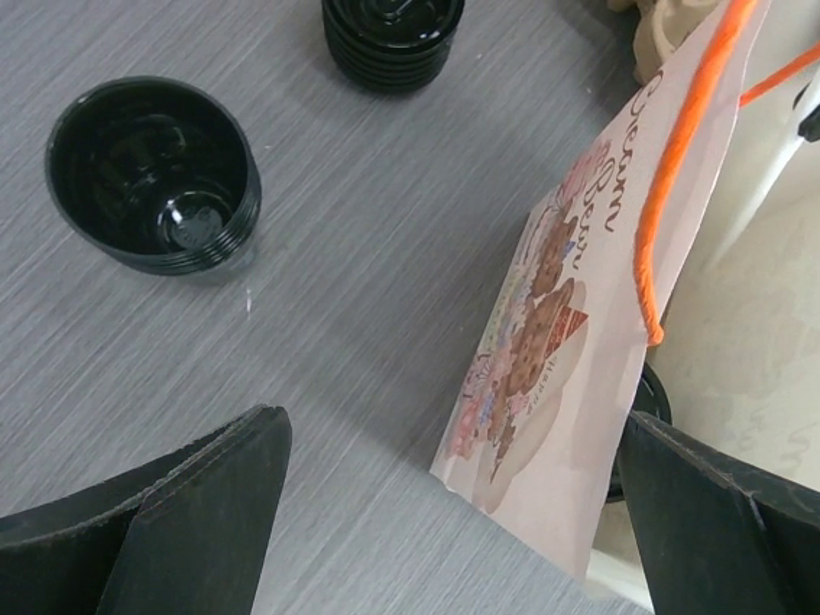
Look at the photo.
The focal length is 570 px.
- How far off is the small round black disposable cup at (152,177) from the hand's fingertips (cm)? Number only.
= 26.9
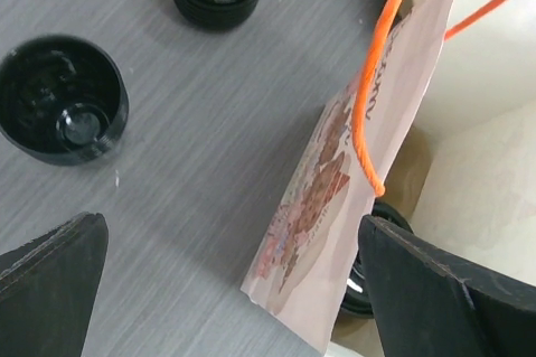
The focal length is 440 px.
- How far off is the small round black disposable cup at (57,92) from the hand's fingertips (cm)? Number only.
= 26.8
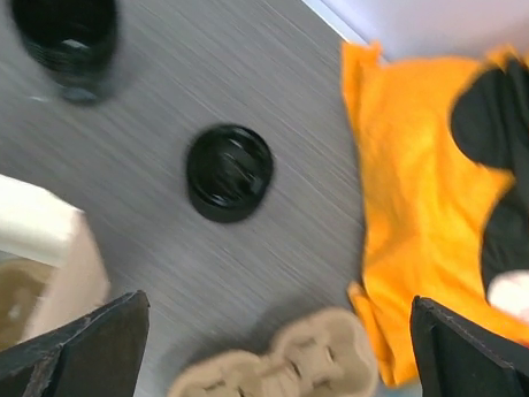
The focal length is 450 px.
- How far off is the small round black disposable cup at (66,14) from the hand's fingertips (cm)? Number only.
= 42.3
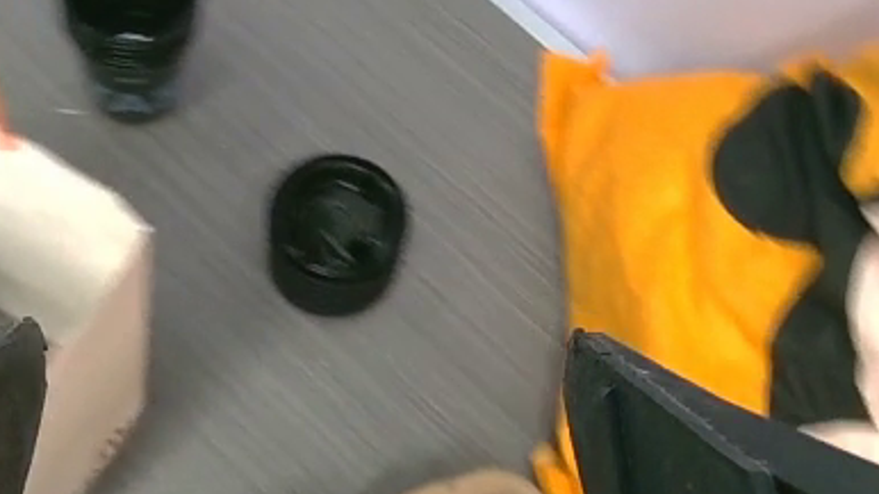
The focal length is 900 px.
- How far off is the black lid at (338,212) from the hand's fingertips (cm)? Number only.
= 42.6
